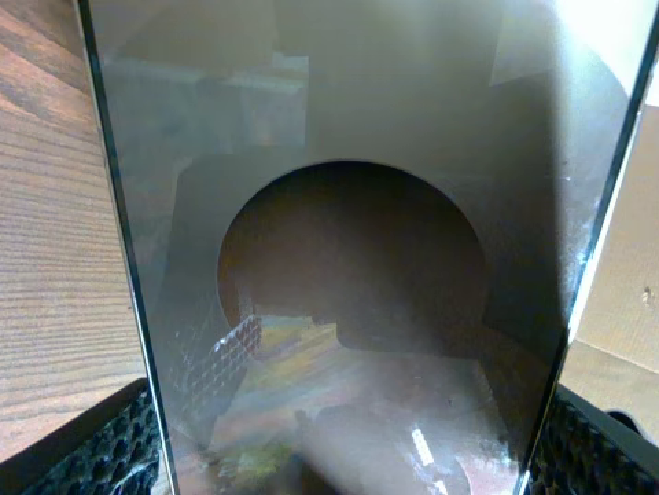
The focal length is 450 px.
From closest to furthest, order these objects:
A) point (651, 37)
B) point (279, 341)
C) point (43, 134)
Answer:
point (651, 37) < point (279, 341) < point (43, 134)

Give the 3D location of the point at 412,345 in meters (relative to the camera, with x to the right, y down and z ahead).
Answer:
(0.016, 0.019, 0.087)

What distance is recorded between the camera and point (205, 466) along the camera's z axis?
103 mm

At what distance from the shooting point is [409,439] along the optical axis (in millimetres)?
96

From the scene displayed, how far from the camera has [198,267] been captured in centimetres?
8.4

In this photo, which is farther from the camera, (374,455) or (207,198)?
(374,455)

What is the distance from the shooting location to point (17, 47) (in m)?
0.197

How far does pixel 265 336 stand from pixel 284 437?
0.026 meters

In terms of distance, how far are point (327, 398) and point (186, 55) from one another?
69 mm

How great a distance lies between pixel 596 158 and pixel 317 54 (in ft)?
0.157

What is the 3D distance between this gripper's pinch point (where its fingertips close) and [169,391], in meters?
0.037

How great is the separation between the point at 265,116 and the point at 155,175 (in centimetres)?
2.2

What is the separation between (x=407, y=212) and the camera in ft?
0.250

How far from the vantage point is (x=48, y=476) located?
6.3 centimetres

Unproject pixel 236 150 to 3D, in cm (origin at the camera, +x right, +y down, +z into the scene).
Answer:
(-1.5, -1.6, 7.4)

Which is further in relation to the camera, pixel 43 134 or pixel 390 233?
pixel 43 134

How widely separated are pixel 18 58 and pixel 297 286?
19.5 centimetres

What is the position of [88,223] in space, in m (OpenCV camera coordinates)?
(-0.135, -0.013, 0.255)

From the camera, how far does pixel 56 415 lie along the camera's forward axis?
0.285 metres

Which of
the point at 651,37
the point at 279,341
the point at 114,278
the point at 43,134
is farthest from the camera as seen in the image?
the point at 114,278

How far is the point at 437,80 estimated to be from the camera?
68 millimetres

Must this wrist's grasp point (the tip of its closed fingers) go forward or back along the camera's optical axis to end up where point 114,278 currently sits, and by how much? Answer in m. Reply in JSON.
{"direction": "forward", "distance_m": 0.188}

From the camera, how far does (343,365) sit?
90 mm

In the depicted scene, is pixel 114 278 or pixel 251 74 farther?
pixel 114 278

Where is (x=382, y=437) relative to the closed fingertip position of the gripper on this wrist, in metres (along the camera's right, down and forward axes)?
(0.008, 0.008, 0.001)

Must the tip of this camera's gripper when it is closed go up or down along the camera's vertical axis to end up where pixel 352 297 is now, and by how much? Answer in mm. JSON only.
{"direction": "up", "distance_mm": 24}
